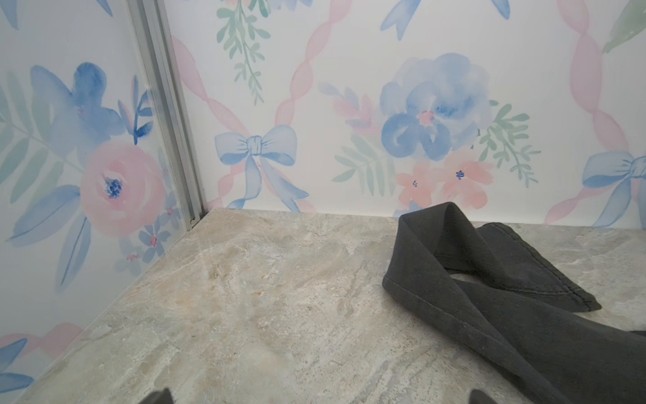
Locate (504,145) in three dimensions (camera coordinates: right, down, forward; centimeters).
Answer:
(26.4, -7.4, 45.6)

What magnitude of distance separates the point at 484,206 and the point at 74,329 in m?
0.58

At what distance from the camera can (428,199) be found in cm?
49.9

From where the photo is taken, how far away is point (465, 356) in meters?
0.26

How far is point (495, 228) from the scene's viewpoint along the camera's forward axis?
0.40m

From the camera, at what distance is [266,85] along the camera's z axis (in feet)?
1.55

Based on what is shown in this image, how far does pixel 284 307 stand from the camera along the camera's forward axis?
31.1cm

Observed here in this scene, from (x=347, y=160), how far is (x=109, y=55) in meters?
0.34

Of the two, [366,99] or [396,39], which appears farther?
[366,99]

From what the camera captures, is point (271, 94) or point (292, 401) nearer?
point (292, 401)

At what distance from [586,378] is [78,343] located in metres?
0.43

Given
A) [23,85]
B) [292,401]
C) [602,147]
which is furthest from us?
[602,147]

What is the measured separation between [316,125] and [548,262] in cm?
35.1

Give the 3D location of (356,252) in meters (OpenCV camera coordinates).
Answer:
(0.045, 0.064, 0.397)

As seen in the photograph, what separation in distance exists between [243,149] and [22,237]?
29.9 cm

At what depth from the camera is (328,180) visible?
51.2 centimetres

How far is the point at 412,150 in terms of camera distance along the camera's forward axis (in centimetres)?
47.6

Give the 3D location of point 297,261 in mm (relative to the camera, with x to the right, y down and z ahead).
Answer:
(-33, 74, 384)

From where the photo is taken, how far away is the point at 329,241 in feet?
1.40

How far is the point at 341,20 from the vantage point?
0.43m

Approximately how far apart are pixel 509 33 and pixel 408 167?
19.6 centimetres

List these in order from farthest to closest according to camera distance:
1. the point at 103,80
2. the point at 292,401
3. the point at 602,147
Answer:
the point at 602,147, the point at 103,80, the point at 292,401

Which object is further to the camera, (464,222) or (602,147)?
(602,147)
